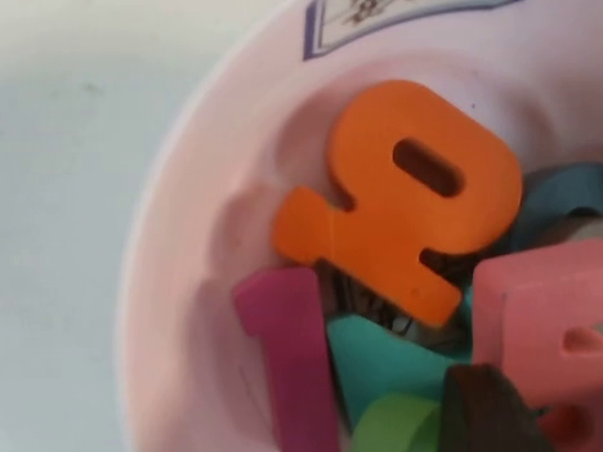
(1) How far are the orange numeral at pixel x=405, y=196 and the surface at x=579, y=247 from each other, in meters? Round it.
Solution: 0.04
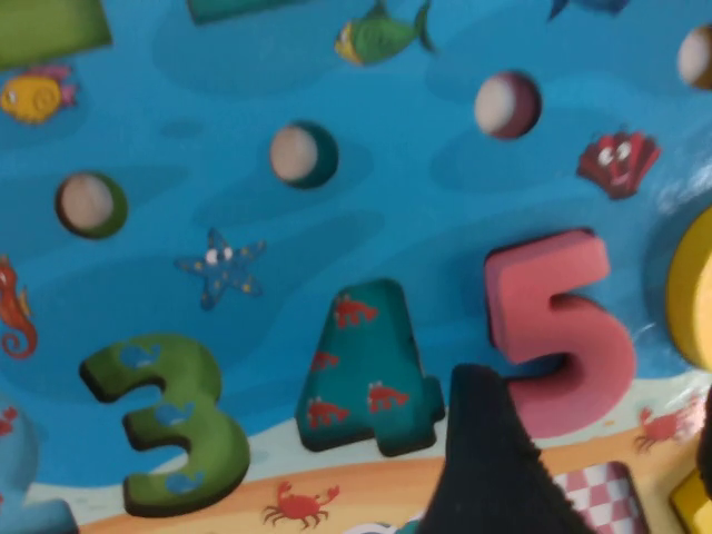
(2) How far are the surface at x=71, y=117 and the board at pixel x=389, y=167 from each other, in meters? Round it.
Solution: 0.06
